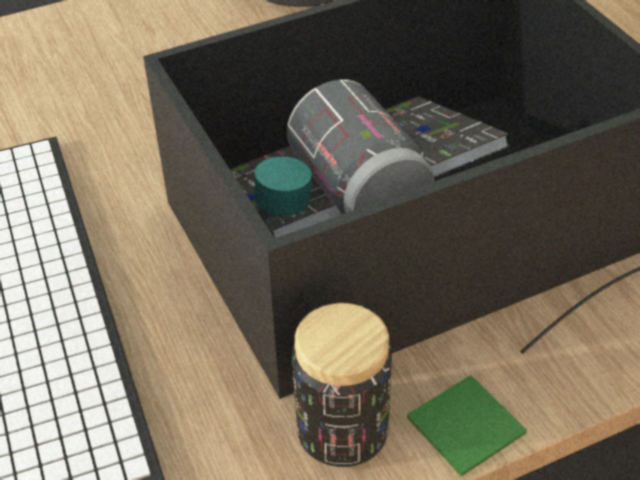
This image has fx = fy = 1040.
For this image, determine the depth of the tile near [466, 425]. ~0.810 m
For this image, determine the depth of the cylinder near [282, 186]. ~0.809 m
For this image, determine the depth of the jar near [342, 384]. ~0.718 m
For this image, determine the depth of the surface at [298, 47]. ~0.942 m
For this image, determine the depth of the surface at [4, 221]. ~0.967 m
